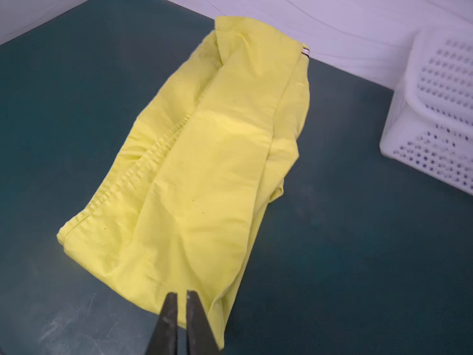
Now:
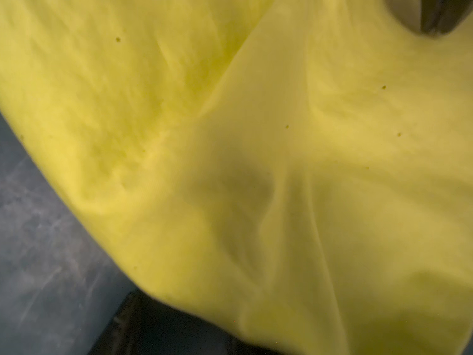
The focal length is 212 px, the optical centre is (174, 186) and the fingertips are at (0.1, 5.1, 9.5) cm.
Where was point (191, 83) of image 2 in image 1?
[129, 228]
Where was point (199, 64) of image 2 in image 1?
[130, 221]
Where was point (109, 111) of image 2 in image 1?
[107, 248]
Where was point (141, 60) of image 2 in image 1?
[113, 230]
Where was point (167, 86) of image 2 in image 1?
[122, 233]
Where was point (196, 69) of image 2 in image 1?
[129, 223]
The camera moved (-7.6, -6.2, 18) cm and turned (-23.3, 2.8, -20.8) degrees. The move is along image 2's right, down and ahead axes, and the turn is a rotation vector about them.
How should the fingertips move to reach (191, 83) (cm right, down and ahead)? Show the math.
Match in image 1: (129, 228)
Lens distortion: small
Without the rotation = (129, 228) rotated by (23.3, -2.8, 20.8) degrees = (121, 121)
Disparity in x = 121 - 191 = -70 px
Pixels from centre = 121 - 174 = -53 px
Depth = (focal length * move right - pixels from centre * move ahead) / disparity = (212 * (-7.6) - (-53) * 18) / (-70) = (-1611.2 - (-954)) / (-70) = -657.2 / (-70) = 9.4 cm
Right of the camera ~ 0.7 cm
Down from the camera ~ -4.2 cm
Offset = (right, down, depth) - fingertips = (0.7, -4.2, 9.4) - (0.1, 5.1, 9.5) = (0.6, -9.3, -0.1) cm
Between the fingers? no
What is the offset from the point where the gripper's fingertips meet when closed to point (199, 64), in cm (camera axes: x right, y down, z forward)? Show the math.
Match in image 1: (130, 221)
Lens distortion: small
Without the rotation = (130, 221) rotated by (23.3, -2.8, 20.8) degrees = (124, 114)
Disparity in x = 124 - 199 = -75 px
Pixels from centre = 124 - 174 = -50 px
Depth = (focal length * move right - pixels from centre * move ahead) / disparity = (212 * (-7.6) - (-50) * 18) / (-75) = (-1611.2 - (-900)) / (-75) = -711.2 / (-75) = 9.5 cm
Right of the camera ~ 1.1 cm
Down from the camera ~ -5.1 cm
Offset = (right, down, depth) - fingertips = (1.1, -5.1, 9.5) - (0.1, 5.1, 9.5) = (1.0, -10.2, 0.0) cm
Between the fingers? no
